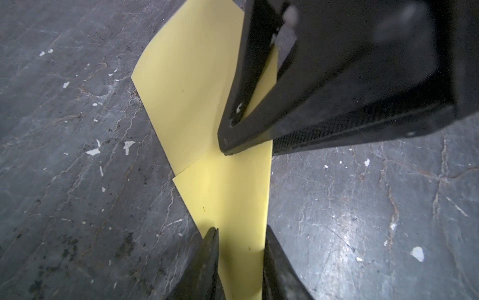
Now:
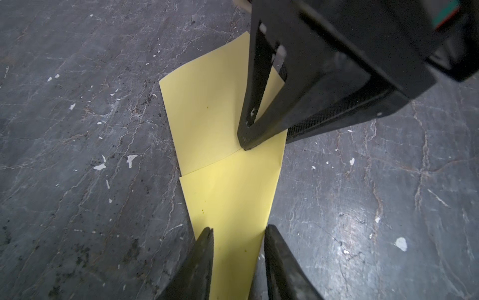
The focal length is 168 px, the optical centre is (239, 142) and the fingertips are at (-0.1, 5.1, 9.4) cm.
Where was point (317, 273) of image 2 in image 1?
[328, 281]
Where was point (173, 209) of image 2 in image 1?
[173, 203]
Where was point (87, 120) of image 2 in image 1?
[81, 100]
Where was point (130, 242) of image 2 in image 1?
[124, 236]
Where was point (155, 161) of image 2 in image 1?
[155, 149]
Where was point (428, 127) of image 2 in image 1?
[448, 131]
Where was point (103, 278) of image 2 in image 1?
[92, 274]
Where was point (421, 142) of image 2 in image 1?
[440, 146]
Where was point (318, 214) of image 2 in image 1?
[330, 217]
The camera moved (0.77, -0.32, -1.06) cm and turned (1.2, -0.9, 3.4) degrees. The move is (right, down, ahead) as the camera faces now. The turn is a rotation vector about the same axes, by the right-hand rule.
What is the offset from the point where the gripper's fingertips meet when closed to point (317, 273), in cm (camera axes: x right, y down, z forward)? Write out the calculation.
Same point in image 1: (328, 281)
Lens distortion: small
Corrected for the turn = (328, 281) rotated by (-1.2, 0.9, -3.4) degrees = (341, 283)
Disparity in x = 341 - 317 = 24 px
Pixels from centre = 341 - 239 = 102 px
Depth = (focal length * move right - pixels from centre * move ahead) / disparity = (168 * 0.77 - 102 * (-1.06)) / 24 = (129.36 - (-108.12)) / 24 = 237.48 / 24 = 9.9 cm
Right of the camera ≈ 4.6 cm
Down from the camera ≈ 7.3 cm
From the fingertips = (right, down, depth) - fingertips = (4.6, 7.3, 9.9) - (-0.1, 5.1, 9.4) = (4.7, 2.2, 0.5) cm
Is that point where the fingertips would close? no
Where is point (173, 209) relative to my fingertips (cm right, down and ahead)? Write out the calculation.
Same point in image 1: (173, 203)
Lens distortion: small
Corrected for the turn = (173, 203) rotated by (-1.2, 0.9, -3.4) degrees = (179, 210)
Disparity in x = 179 - 173 = 6 px, too small to triangulate
Depth ≈ 12.1 cm
Right of the camera ≈ -4.7 cm
Down from the camera ≈ 4.6 cm
From the fingertips = (right, down, depth) - fingertips = (-4.7, 4.6, 12.1) - (-0.1, 5.1, 9.4) = (-4.6, -0.5, 2.7) cm
Is that point where the fingertips would close? no
